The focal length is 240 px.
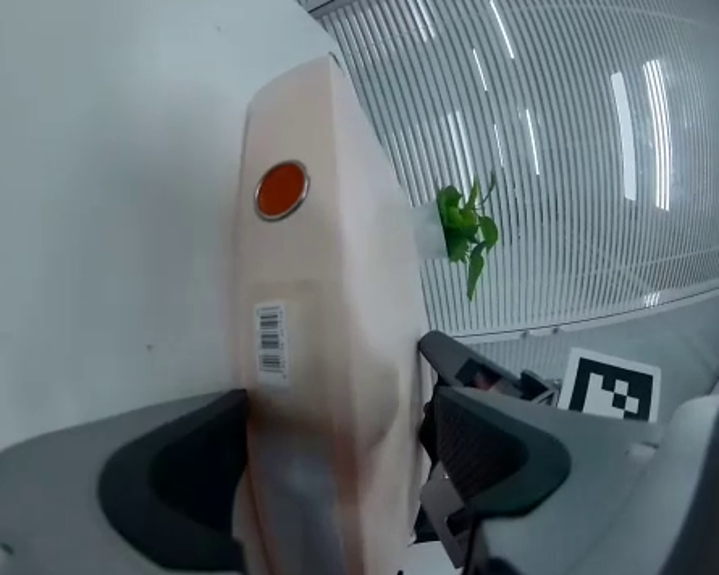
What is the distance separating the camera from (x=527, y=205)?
55.6 centimetres

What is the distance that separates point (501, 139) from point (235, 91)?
622mm

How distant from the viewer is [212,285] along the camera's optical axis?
109mm

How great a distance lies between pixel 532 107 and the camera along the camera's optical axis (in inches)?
17.30

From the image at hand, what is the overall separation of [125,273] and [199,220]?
0.150 feet

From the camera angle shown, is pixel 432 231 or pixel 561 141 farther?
pixel 561 141

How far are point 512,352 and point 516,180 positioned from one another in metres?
0.585

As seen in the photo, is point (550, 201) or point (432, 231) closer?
point (432, 231)

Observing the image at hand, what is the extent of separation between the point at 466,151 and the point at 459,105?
0.377 feet

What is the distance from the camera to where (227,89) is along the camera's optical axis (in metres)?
0.120

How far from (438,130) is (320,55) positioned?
0.365 metres

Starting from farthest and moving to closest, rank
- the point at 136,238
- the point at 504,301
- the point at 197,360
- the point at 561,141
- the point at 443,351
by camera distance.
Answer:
the point at 504,301 → the point at 561,141 → the point at 443,351 → the point at 197,360 → the point at 136,238

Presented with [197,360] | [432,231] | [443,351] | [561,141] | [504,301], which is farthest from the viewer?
[504,301]

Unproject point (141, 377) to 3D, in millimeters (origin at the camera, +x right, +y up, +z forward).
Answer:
(-83, -36, 71)

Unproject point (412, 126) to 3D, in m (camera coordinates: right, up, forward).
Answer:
(0.139, 0.407, 0.543)

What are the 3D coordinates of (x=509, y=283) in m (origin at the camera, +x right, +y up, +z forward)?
(0.447, 0.009, 0.666)

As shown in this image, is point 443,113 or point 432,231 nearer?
point 432,231

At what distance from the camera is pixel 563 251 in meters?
0.578

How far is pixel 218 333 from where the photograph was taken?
10.9 cm

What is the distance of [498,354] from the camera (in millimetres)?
793

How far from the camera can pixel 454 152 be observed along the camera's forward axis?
54.8cm

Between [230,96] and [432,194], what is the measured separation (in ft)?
1.894

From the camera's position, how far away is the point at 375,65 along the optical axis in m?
0.484
